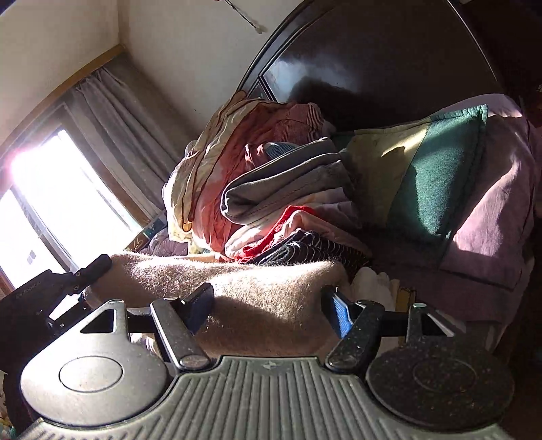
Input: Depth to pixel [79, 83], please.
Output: ~1459 millimeters.
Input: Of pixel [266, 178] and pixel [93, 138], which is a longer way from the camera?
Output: Pixel [93, 138].
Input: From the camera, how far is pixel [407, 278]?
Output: ~298 millimeters.
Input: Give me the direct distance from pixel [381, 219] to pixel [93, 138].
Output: ~2100 millimeters.
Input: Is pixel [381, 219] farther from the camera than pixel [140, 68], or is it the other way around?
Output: Pixel [140, 68].
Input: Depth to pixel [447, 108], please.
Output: ~320 millimeters.
